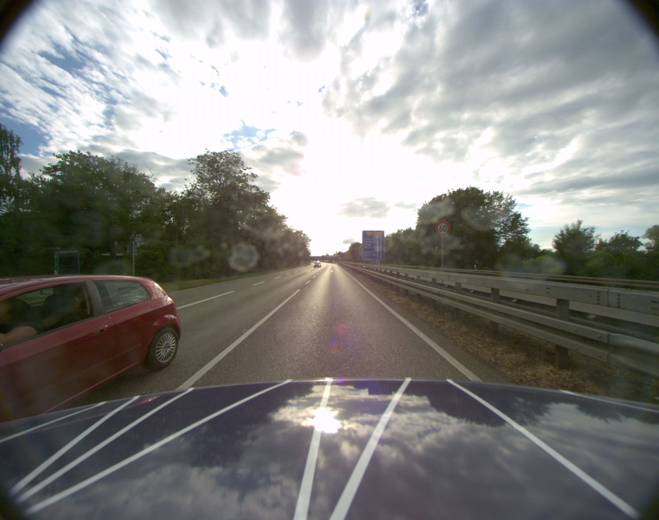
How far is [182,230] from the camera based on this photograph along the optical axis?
2167 inches

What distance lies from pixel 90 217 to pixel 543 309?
118 ft

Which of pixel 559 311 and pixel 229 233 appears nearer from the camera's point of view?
pixel 559 311

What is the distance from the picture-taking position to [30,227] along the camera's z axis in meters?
21.8

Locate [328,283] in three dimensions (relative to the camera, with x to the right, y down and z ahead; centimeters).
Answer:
(-14, 150, 1666)

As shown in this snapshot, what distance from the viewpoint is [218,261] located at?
25221 mm

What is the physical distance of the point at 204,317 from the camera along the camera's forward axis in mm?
7269

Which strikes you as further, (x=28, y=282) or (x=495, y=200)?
(x=495, y=200)

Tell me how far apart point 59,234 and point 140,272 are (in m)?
14.0

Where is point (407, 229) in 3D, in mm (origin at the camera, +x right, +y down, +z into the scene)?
(17744, -7702, 53607)

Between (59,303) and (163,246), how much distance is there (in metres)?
21.6

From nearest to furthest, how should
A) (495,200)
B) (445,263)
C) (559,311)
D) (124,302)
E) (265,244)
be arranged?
(559,311)
(124,302)
(495,200)
(445,263)
(265,244)

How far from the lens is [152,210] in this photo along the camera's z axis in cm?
3401

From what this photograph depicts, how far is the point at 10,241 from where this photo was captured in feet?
65.6

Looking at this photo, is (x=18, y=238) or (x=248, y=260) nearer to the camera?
(x=18, y=238)

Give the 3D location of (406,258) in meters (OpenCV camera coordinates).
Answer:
(18.21, -0.90, 55.46)

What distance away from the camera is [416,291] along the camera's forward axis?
7327 mm

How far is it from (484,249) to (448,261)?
6801 millimetres

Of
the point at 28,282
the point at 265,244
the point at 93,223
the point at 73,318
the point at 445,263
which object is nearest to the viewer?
the point at 73,318

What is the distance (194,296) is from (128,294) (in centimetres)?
977

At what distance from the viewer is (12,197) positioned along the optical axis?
19.2 meters

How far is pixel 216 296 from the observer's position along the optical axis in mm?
11768

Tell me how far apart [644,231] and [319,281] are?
89.8 metres
